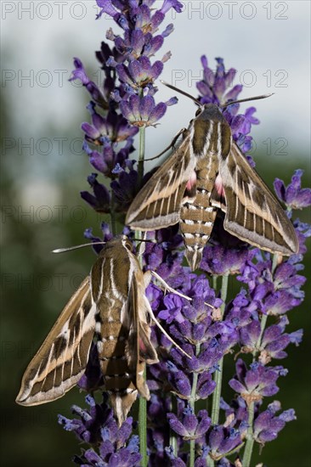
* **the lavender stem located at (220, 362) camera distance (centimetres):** 21.2
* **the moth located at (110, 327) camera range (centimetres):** 20.9
